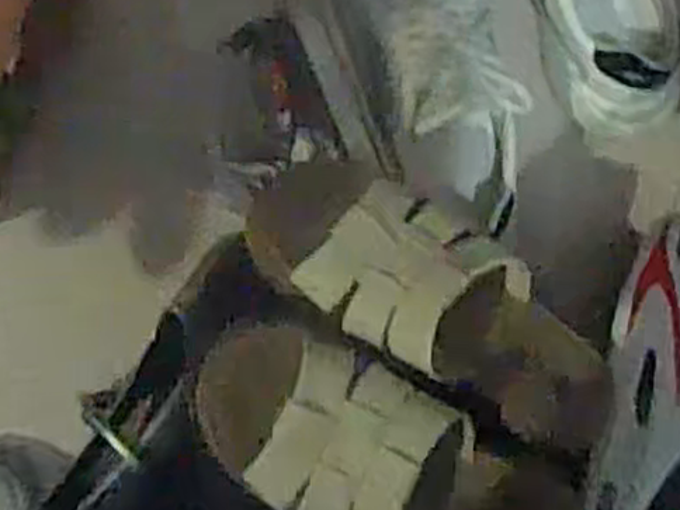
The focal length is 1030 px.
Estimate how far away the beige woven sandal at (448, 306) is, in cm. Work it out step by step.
Endpoints: (255, 193), (606, 401)
Real span ≈ 24.3 cm
Apparent span = √((606 − 255)² + (401 − 193)²) = 408 px
Distance = focal length × real span ÷ apparent span = 1030 × 24.3 ÷ 408 = 61.3 cm
